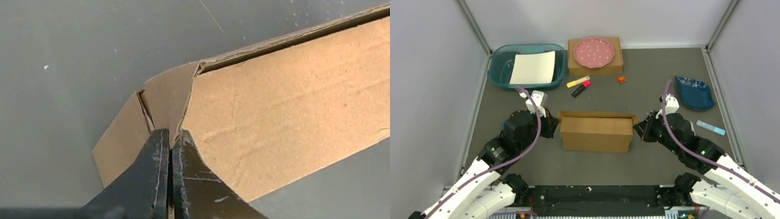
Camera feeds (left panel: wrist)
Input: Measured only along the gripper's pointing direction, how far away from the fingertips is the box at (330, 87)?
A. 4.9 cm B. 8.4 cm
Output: A
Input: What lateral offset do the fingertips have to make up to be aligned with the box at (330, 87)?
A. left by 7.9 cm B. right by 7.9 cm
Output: B
